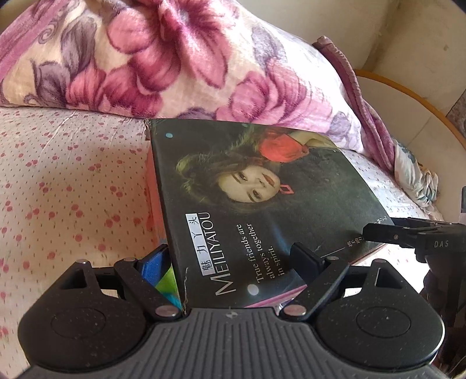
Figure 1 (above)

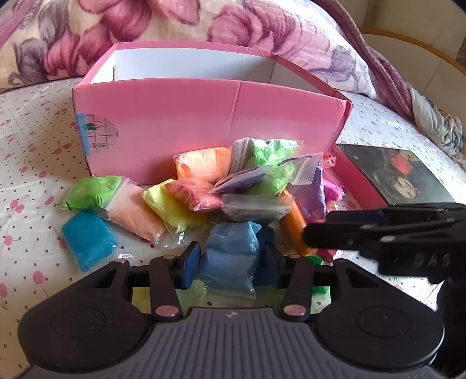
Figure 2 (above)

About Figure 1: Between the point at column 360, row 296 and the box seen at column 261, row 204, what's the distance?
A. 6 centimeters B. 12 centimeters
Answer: B
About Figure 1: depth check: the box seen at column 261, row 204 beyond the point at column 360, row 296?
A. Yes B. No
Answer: A
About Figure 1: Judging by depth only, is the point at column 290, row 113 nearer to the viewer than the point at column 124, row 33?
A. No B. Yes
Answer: A
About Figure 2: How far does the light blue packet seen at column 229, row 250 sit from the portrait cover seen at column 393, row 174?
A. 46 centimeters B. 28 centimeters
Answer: B
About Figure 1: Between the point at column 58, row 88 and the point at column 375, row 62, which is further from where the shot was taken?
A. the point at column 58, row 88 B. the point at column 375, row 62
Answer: B
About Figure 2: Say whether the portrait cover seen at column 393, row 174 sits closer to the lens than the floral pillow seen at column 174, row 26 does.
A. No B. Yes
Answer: B
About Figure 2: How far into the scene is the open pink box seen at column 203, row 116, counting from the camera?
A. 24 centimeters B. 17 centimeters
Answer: B
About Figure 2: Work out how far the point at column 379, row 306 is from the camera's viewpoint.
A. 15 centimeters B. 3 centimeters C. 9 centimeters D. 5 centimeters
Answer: D
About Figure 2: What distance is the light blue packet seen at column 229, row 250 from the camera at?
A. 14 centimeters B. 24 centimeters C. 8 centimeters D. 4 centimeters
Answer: A
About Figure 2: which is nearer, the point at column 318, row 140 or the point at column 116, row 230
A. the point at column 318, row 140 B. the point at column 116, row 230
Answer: B
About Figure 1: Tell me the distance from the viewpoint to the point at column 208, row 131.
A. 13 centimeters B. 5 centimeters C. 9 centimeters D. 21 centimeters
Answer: D
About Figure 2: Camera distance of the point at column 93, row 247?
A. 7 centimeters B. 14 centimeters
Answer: B
